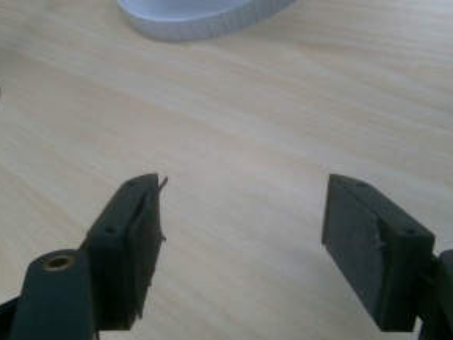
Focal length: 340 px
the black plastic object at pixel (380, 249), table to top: 55 mm
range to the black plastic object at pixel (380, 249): 90 mm
